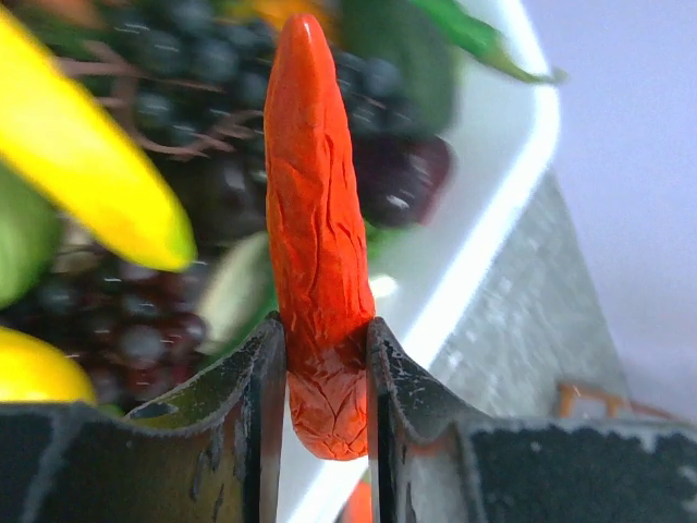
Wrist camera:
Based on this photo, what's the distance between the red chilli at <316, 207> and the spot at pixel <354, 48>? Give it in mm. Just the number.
171

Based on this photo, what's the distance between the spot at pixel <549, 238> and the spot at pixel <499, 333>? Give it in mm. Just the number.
155

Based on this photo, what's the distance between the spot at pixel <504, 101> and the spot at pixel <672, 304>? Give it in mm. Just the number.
507

